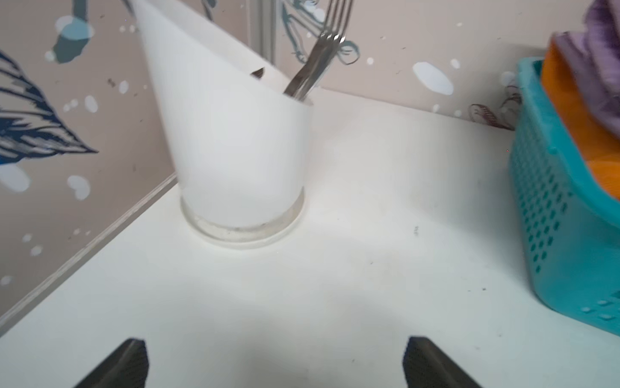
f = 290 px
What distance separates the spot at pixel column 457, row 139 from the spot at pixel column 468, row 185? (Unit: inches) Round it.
4 inches
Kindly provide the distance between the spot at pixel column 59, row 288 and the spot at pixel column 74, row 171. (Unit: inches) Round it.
4 inches
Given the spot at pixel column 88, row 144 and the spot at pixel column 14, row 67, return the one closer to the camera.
the spot at pixel column 14, row 67
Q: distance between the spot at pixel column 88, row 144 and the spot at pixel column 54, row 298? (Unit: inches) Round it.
5 inches
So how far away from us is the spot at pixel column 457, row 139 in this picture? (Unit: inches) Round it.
16 inches
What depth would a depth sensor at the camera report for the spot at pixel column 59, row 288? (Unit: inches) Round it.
8 inches
